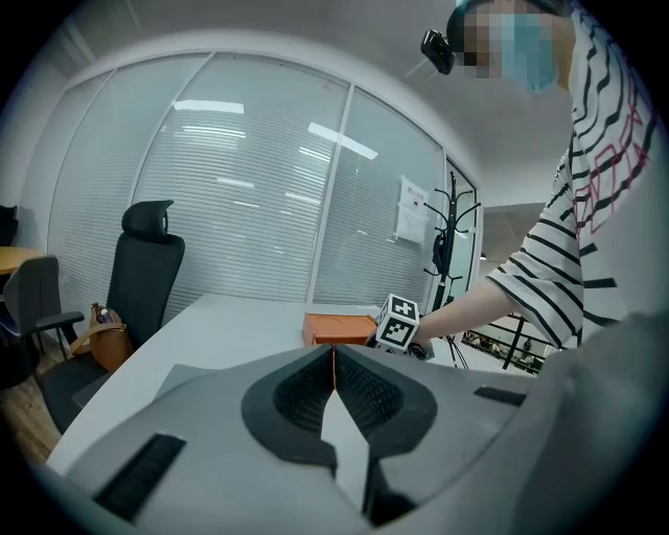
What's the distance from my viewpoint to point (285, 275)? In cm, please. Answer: 82.6
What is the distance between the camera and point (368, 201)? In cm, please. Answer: 96.7
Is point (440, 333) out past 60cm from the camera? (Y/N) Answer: N
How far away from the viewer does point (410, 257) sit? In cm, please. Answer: 116.0
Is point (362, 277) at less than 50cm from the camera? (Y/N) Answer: N
